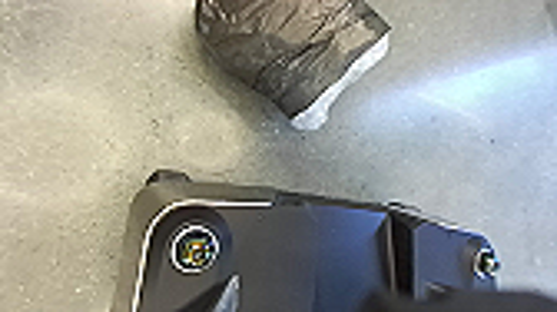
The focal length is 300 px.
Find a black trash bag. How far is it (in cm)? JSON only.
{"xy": [300, 48], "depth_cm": 49.1}
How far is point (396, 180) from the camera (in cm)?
90.9
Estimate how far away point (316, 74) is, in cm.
50.4
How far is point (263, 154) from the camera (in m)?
0.71
